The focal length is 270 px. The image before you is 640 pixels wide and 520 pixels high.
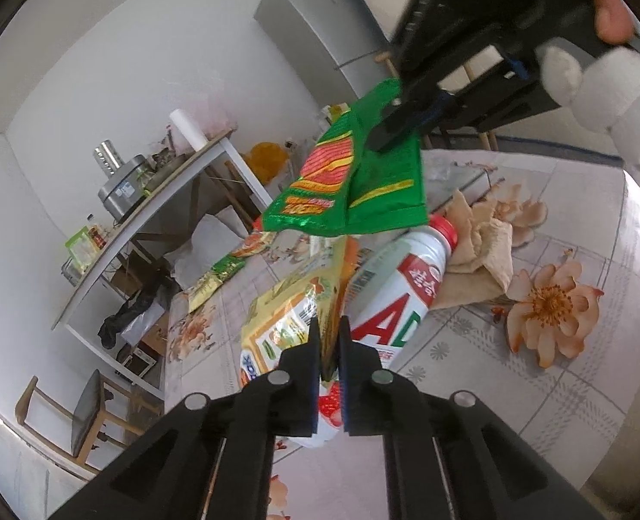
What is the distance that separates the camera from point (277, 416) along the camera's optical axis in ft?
0.216

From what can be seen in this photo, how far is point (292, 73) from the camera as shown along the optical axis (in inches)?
72.27

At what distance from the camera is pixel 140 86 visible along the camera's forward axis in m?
1.408

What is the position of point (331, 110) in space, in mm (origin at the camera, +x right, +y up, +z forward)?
(84, 1135, 1783)

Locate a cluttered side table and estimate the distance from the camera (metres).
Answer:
[173,188], 0.809 metres

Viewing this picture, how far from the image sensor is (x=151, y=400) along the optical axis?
117.6 cm

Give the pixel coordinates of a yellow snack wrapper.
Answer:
[290, 313]

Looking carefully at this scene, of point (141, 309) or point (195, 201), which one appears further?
point (195, 201)

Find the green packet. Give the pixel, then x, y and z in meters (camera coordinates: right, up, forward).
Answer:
[367, 197], at (0.028, 0.037, 0.152)

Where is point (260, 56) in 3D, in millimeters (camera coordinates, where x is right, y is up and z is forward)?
(-501, 1680, 1679)

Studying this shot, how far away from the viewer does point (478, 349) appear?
0.487 feet

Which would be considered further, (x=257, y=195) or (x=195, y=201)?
(x=195, y=201)

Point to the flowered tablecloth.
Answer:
[561,382]

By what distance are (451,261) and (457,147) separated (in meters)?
1.528

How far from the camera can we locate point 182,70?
4.927 ft

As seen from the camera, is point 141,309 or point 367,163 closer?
point 367,163

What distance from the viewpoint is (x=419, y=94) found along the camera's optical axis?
0.110 metres

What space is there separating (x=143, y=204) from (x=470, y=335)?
94.6cm

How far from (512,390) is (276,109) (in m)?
2.285

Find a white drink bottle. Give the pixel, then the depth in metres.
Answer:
[402,300], 0.163 metres

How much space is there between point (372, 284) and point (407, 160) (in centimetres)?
8.2

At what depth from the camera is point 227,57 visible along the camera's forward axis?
5.212 feet
